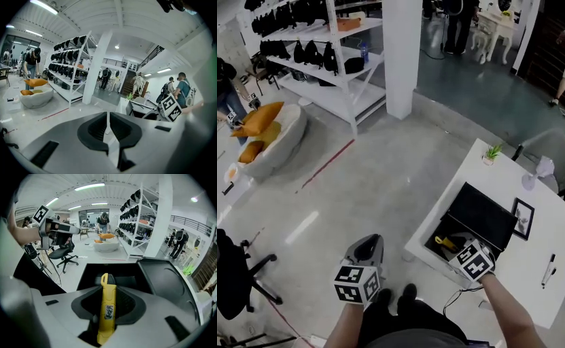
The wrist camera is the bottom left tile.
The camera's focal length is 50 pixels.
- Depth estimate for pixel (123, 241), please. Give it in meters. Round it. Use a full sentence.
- Pixel (123, 241) lies at roughly 2.50 meters from the camera.
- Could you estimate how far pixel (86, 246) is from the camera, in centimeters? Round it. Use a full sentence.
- Seen from the camera, pixel (86, 246) lies at a depth of 226 centimeters.
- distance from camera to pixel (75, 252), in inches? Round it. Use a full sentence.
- The distance between the lens and pixel (75, 252) is 73 inches.
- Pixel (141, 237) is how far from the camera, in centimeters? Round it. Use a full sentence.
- In camera coordinates, pixel (141, 237) has a depth of 122 centimeters.
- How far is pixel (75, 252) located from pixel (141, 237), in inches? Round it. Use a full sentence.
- In the real scene, pixel (75, 252) and pixel (141, 237) are separated by 91 inches, point to point.
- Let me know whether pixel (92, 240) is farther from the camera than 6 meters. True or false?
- false
